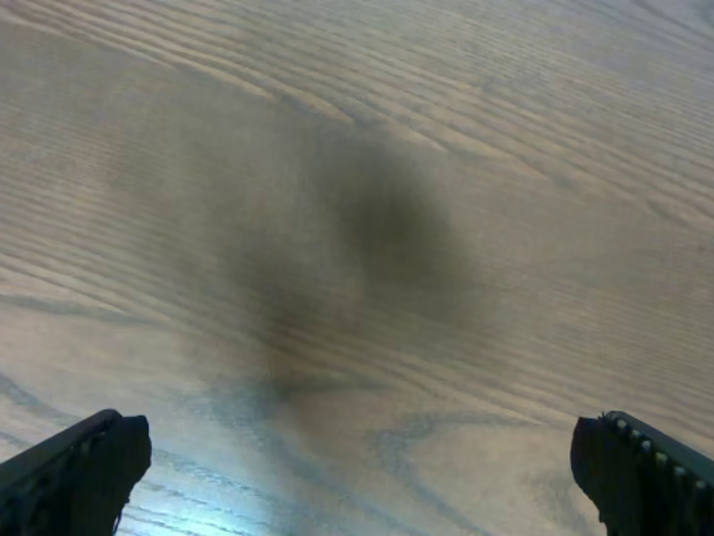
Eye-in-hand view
Prompt: Would you say pixel (408, 316) sits under 50 cm away from the camera? Answer yes or no.
Response: Yes.

Prompt: Tell me the distance from the camera to pixel (156, 401). I need it in cm. Use a full sentence.
Response: Pixel (156, 401) sits 28.4 cm from the camera.

Prompt: Given pixel (87, 384) and pixel (362, 235), return the one farther from the camera. Use a full sentence.
Response: Measured from the camera, the farther of pixel (87, 384) and pixel (362, 235) is pixel (362, 235).

